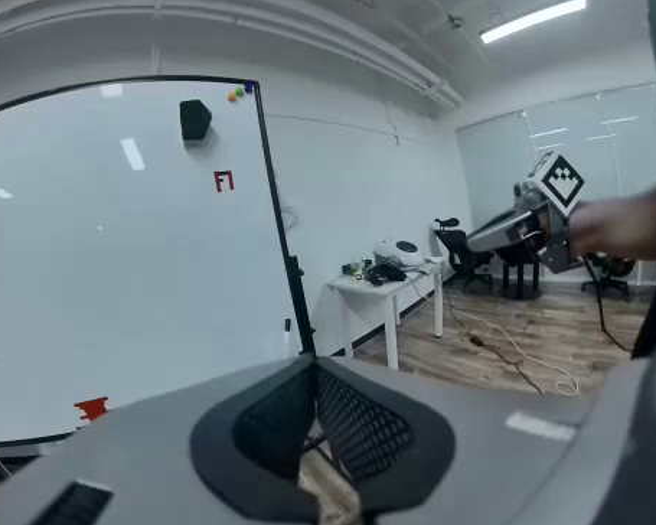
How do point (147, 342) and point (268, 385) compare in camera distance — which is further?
point (147, 342)

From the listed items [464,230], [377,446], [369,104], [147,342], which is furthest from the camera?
[464,230]

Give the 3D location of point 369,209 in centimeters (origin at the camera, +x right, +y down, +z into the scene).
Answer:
(40.8, -50.5, 205.3)

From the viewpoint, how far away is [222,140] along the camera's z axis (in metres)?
0.499

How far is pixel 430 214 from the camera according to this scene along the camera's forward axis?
2.681 meters

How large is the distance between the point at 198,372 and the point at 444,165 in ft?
11.911

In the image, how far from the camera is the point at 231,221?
1.763 feet

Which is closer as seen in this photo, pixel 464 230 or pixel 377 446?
pixel 377 446

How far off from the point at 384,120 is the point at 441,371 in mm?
2534

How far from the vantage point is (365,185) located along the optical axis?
6.573 ft

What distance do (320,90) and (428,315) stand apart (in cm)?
263.7

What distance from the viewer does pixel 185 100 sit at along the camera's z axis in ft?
1.374

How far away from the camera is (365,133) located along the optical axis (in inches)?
78.29

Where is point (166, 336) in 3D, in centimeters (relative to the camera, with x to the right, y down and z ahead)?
(-39.6, 19.2, 44.5)

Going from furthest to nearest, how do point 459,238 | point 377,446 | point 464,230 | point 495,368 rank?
1. point 464,230
2. point 459,238
3. point 495,368
4. point 377,446

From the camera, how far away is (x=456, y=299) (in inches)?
103.97

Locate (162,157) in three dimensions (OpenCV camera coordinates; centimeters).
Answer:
(-40.5, -25.6, 41.1)

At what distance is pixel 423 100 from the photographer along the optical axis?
2.626 meters

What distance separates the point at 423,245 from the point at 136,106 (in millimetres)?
2816

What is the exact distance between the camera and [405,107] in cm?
238.7

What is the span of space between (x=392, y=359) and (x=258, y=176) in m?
1.531

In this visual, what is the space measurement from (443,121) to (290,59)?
96.96 inches

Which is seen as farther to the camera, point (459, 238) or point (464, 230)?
point (464, 230)
